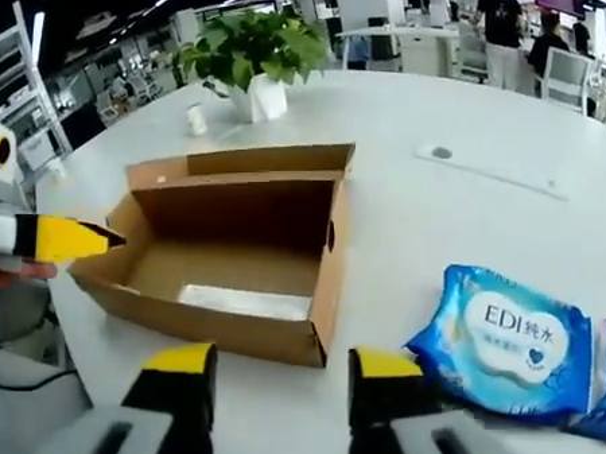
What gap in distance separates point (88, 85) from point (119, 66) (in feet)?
2.519

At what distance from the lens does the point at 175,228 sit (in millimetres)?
377

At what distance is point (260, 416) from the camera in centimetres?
19.6

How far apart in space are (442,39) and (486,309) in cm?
331.1

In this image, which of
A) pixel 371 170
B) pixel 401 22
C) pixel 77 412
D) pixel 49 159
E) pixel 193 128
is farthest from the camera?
pixel 401 22

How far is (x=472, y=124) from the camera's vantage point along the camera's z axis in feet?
1.693

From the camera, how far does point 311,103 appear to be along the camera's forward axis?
743mm

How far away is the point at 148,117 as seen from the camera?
3.624 feet

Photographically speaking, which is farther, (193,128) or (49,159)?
(49,159)

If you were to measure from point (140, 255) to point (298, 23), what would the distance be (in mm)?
600

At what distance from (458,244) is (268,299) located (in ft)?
0.741

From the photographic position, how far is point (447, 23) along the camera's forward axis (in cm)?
362.7

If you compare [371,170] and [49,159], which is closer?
[371,170]

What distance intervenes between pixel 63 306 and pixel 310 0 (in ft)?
21.039

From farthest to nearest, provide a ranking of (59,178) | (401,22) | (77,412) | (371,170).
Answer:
(401,22) > (59,178) > (371,170) > (77,412)

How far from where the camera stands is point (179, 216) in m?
0.358

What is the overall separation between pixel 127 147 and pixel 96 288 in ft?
2.574

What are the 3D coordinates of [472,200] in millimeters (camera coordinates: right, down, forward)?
(237, -35, 345)

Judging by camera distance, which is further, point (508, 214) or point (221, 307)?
point (508, 214)

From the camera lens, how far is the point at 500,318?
0.603 feet

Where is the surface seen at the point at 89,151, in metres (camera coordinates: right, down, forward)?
(-0.959, -0.337, 0.985)

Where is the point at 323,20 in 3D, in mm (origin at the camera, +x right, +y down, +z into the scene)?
(496, -4088, 4569)

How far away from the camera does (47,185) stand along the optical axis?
81.2cm
